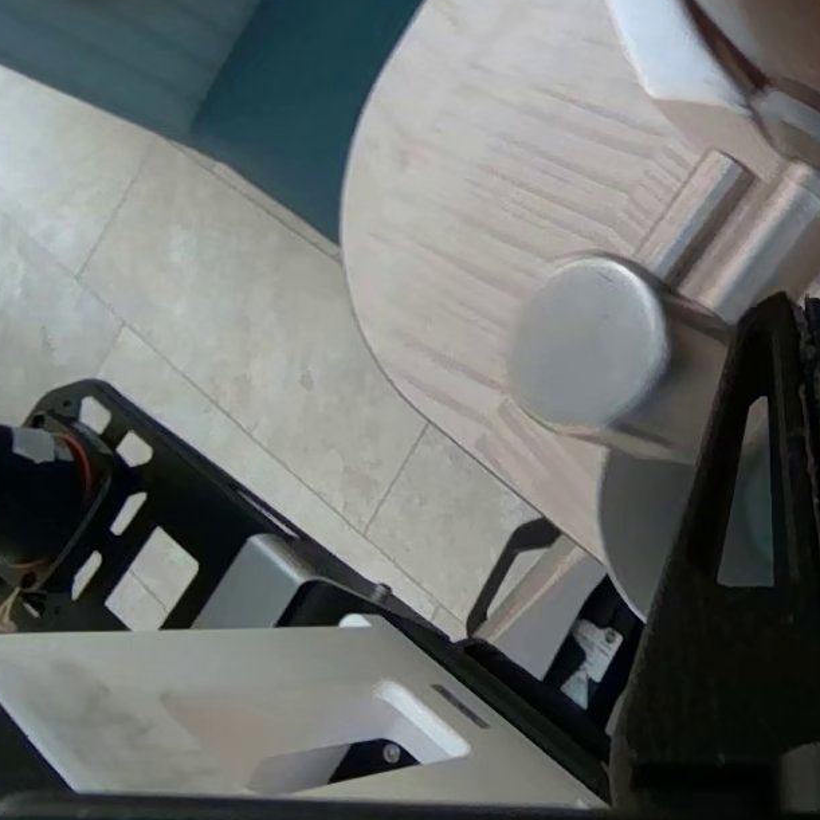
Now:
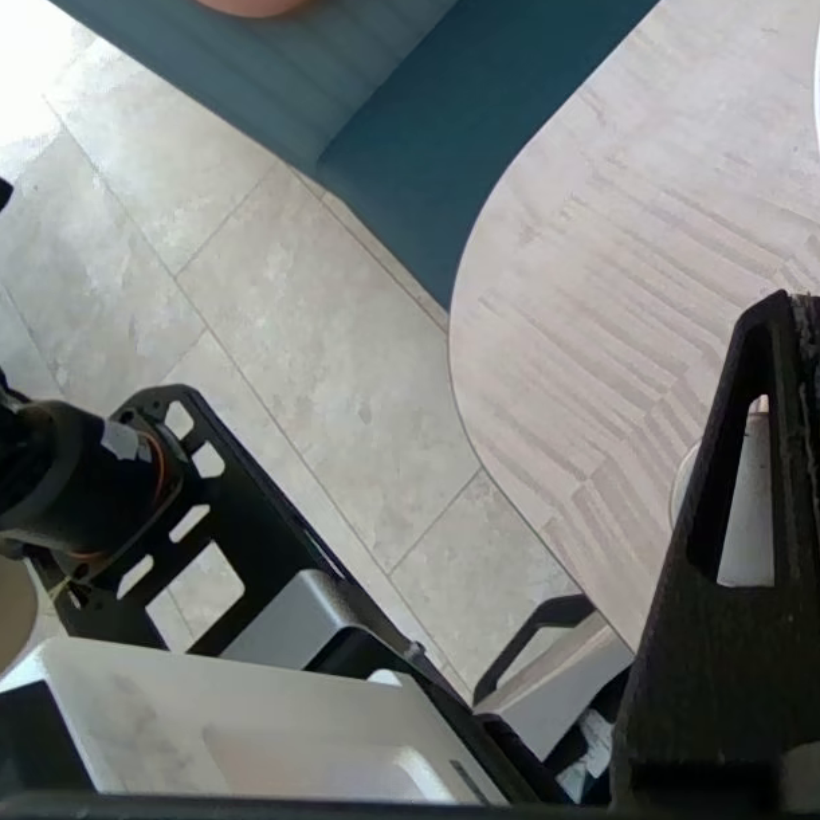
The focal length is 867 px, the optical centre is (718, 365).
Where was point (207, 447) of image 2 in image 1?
[130, 436]
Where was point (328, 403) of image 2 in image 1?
[265, 377]
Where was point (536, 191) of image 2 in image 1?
[402, 111]
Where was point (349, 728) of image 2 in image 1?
[321, 672]
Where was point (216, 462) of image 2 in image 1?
[143, 449]
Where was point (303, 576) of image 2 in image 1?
[254, 542]
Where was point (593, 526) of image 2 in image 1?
[520, 435]
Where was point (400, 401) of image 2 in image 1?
[339, 362]
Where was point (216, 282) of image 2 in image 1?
[122, 276]
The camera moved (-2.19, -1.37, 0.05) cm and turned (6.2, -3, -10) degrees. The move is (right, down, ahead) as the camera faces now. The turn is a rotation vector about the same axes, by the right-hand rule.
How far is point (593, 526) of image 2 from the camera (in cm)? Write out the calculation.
Same point in image 1: (520, 435)
Lens distortion: small
Corrected for the turn = (520, 435) rotated by (-6.2, 3, 10) degrees = (548, 497)
Shift in x = 548 - 593 = -45 px
Pixels from centre = 548 - 718 = -170 px
Depth = (focal length * move right - pixels from centre * move ahead) / shift = (867 * (-2.19) - (-170) * 0.05) / (-45) = (-1898.73 - (-8.5)) / (-45) = -1890.23 / (-45) = 42.0 cm
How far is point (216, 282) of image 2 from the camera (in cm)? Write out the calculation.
Same point in image 1: (122, 276)
Lens distortion: small
Corrected for the turn = (122, 276) rotated by (-6.2, 3, 10) degrees = (208, 277)
Shift in x = 208 - 216 = -8 px, too small to triangulate
Depth ~ 181.5 cm
